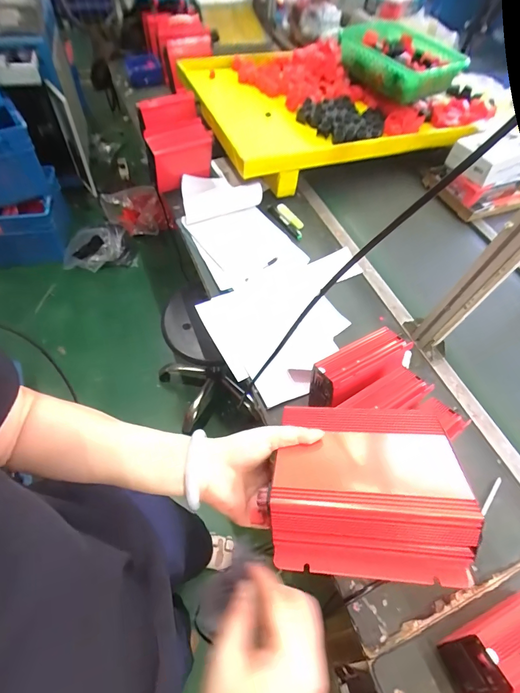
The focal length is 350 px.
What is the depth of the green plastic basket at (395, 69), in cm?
106.9
